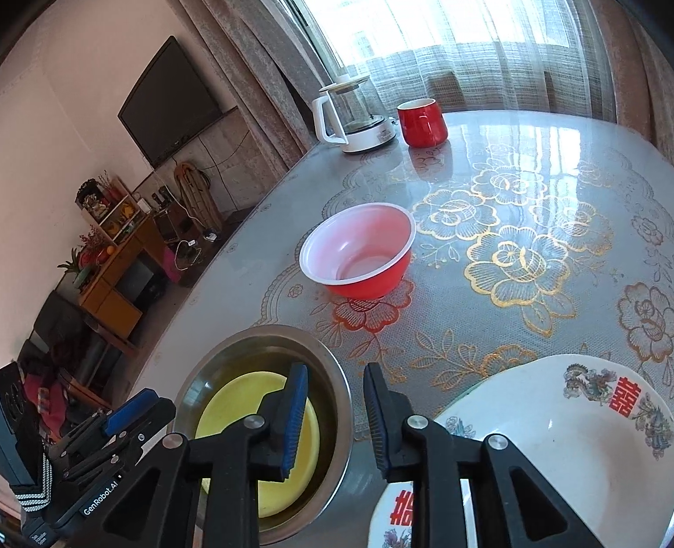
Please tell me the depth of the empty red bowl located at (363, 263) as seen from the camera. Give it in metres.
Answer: about 0.306 metres
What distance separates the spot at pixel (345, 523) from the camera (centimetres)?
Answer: about 13.0 centimetres
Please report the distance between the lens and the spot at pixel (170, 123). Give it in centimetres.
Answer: about 128.1 centimetres
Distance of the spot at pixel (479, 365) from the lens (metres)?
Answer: about 0.179 metres
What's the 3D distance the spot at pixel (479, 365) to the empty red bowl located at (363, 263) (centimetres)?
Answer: about 17.1 centimetres
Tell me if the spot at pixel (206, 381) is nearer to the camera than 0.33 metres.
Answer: yes
